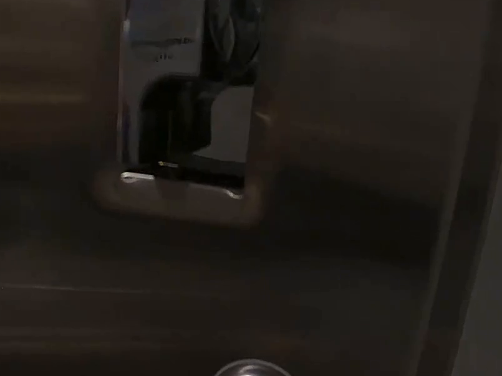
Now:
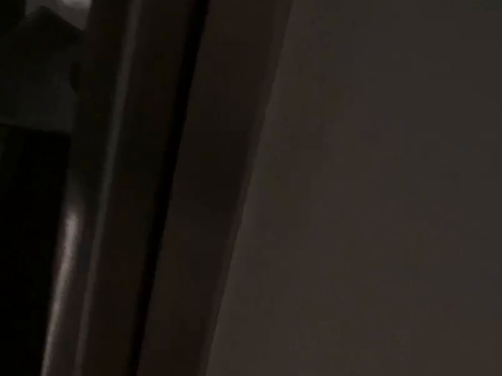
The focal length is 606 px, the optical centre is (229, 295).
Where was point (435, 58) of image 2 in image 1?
out of view
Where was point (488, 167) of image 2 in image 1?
out of view
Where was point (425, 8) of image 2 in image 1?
out of view
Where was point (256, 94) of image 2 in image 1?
[486, 191]
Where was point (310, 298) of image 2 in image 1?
out of view
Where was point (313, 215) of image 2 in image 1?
out of view
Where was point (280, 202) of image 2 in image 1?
out of view
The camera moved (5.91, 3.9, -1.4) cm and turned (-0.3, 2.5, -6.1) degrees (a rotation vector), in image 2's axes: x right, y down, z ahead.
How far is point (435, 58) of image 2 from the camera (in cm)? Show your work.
In image 1: out of view, so can't triangulate
Depth by eye ~ 17.4 cm
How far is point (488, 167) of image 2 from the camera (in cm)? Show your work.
In image 1: out of view, so can't triangulate
Depth by eye ~ 18.0 cm
